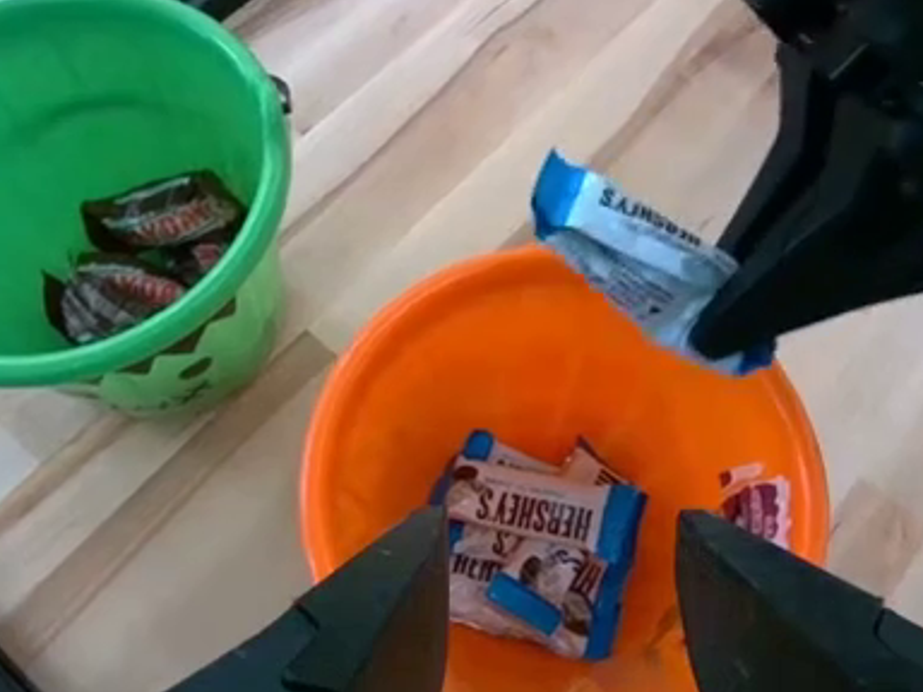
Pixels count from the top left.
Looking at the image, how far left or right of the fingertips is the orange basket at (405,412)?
1.8 in left or so.
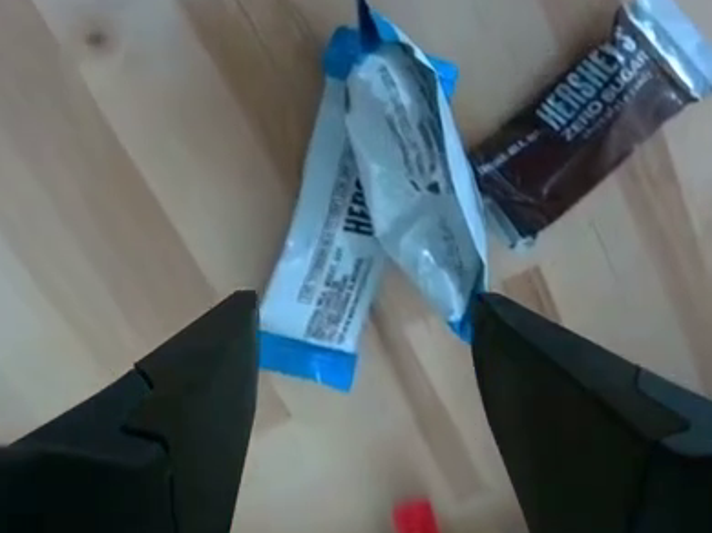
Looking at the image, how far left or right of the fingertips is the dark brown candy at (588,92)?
2.1 in right or so.
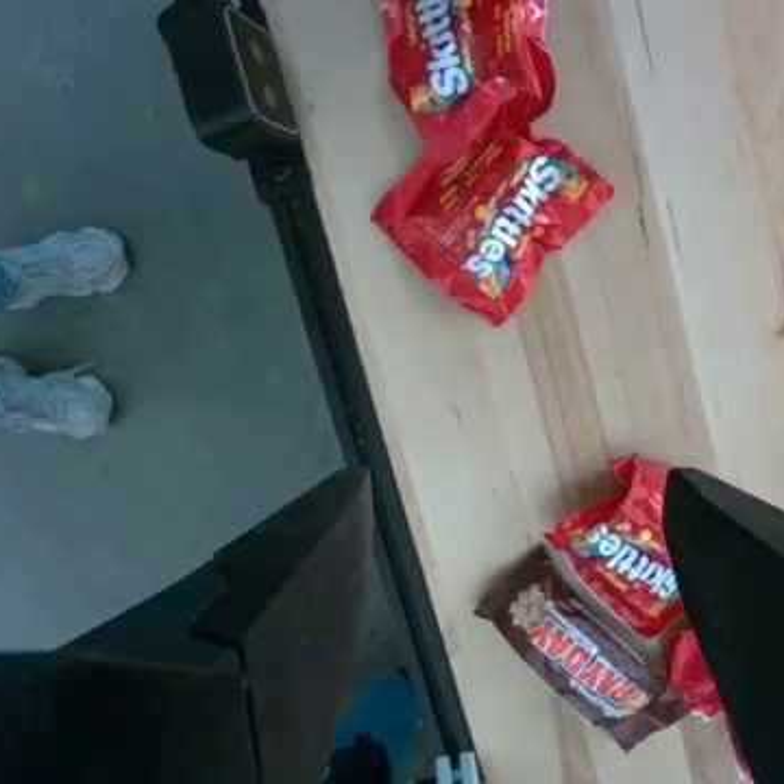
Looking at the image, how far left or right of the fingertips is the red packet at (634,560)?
2.3 in right or so.
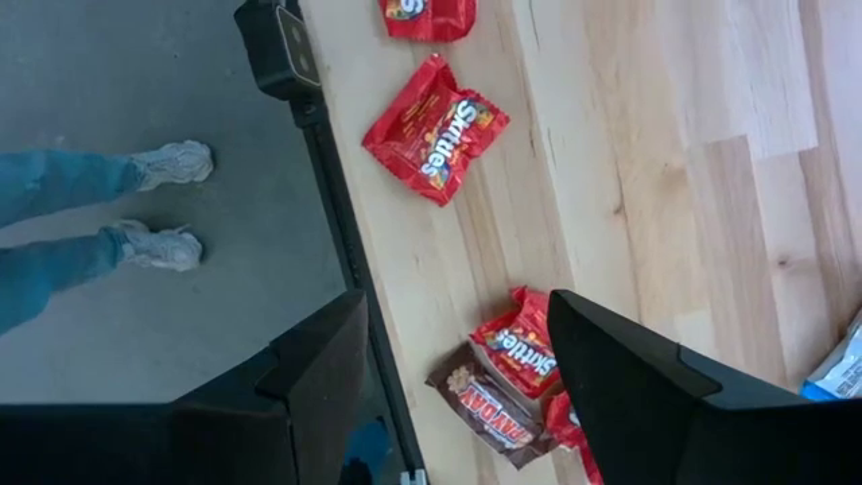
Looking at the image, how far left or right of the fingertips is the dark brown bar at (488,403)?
1.2 in right or so.
